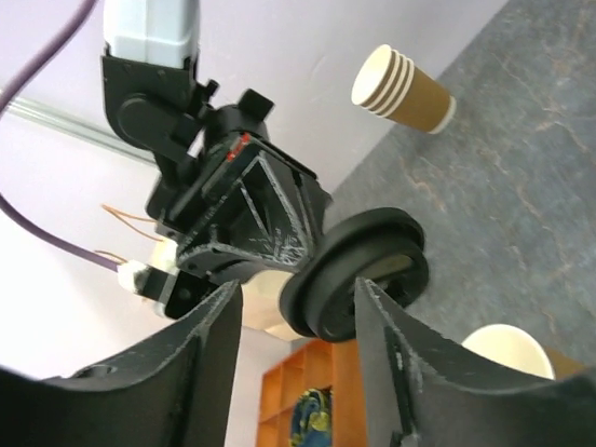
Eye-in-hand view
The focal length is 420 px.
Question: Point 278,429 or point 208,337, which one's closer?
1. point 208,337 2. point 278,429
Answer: 1

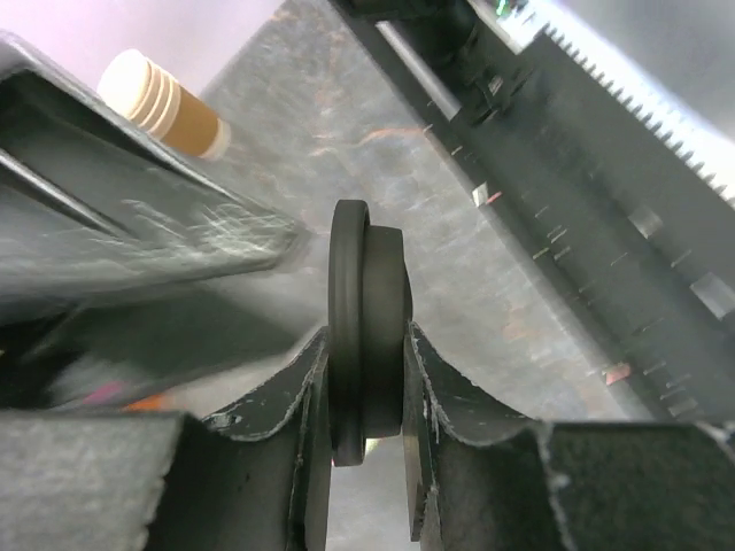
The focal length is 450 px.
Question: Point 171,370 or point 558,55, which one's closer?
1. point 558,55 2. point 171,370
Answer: 2

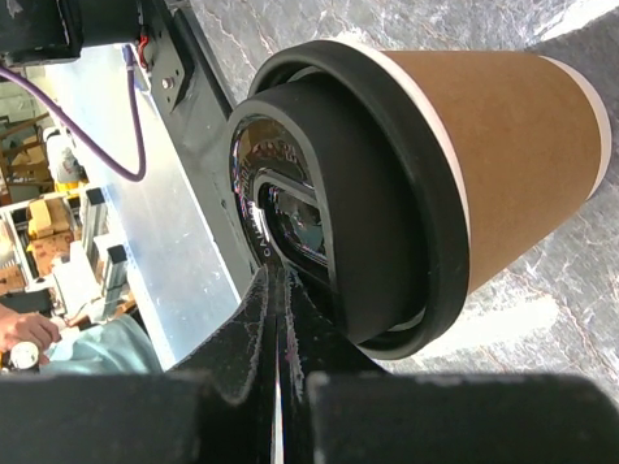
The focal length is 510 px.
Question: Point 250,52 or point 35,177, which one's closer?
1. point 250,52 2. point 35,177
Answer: 1

